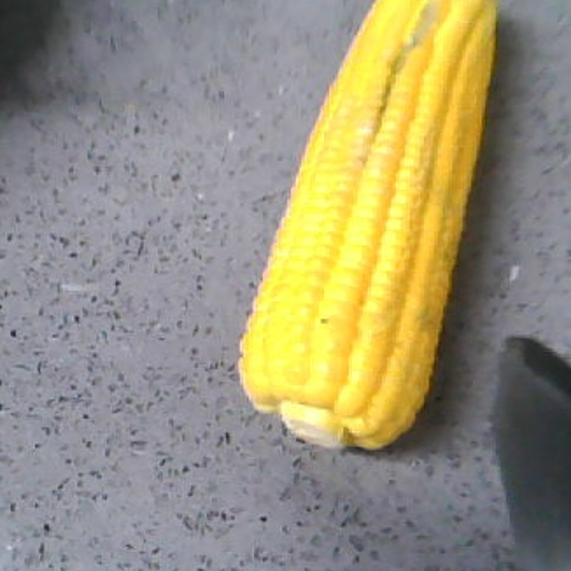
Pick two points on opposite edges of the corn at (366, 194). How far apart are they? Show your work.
Real span ≈ 4.7 cm
Endpoints: (298, 172), (461, 226)
Span in pixels = √((461 − 298)² + (226 − 172)²) = 172 px
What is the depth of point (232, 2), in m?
0.337
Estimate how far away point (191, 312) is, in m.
0.272
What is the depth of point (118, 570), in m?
0.237
